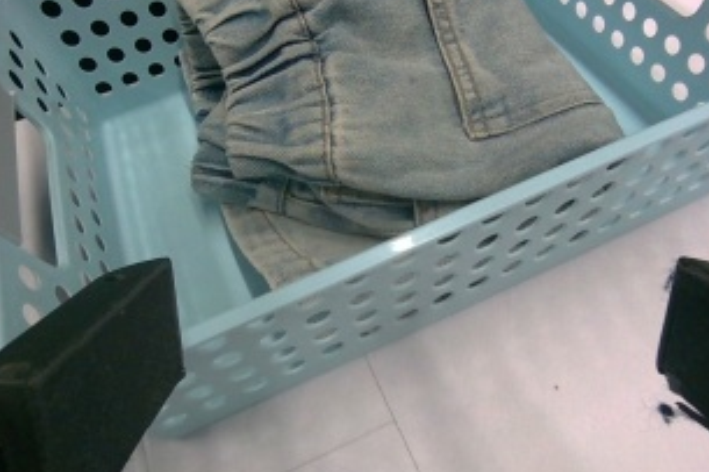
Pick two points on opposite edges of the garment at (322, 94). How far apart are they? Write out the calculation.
True size ≈ 16.2 cm
Opposite edges: (201, 147), (525, 8)
Size in the image = √((525 − 201)² + (147 − 8)²) = 353 px
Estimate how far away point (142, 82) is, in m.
0.277
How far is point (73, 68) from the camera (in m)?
0.256
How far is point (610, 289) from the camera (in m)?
0.207
